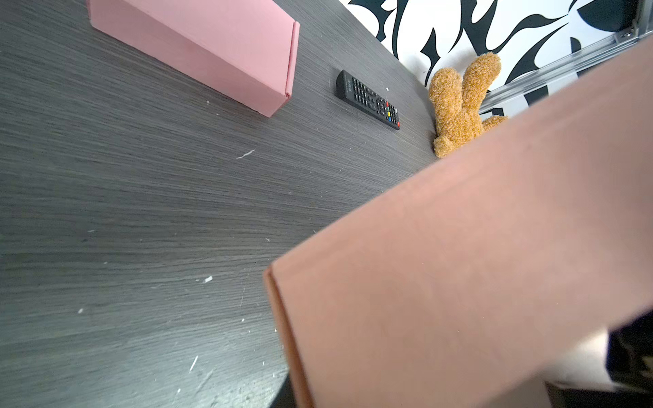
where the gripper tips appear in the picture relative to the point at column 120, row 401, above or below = above
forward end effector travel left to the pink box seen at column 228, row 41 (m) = 0.180
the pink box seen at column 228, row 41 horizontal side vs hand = left
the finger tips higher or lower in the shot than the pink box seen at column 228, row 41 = lower
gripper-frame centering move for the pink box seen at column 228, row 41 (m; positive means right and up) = [-0.093, 0.111]
